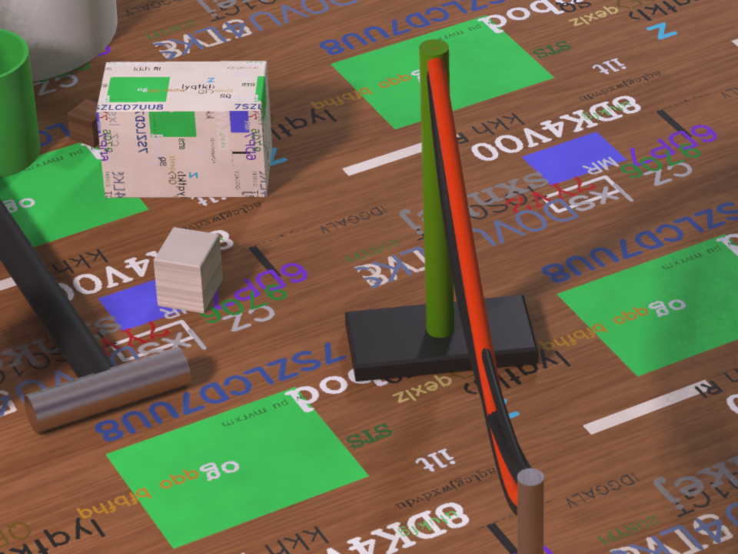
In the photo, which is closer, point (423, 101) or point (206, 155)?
point (423, 101)

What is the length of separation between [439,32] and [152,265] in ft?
1.206

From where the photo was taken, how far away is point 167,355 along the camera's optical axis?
199.8 centimetres

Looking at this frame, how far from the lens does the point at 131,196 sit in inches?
86.28

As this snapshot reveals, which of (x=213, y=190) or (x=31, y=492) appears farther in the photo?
(x=213, y=190)

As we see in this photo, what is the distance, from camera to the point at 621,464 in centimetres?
193.4

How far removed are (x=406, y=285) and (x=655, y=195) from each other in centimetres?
20.9

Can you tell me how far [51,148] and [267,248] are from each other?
0.215 m

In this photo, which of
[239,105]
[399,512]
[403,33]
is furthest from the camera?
[403,33]

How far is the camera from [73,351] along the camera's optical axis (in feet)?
6.603

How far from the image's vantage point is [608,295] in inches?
81.87

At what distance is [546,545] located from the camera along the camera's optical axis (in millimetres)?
1873

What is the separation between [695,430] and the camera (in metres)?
1.959

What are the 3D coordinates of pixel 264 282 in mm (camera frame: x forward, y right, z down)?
(2104, -74, 4)

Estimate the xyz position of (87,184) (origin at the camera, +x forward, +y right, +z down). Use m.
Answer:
(2.209, -0.210, -0.069)

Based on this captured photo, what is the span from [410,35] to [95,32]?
25.0 centimetres

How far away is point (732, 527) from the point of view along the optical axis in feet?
6.171
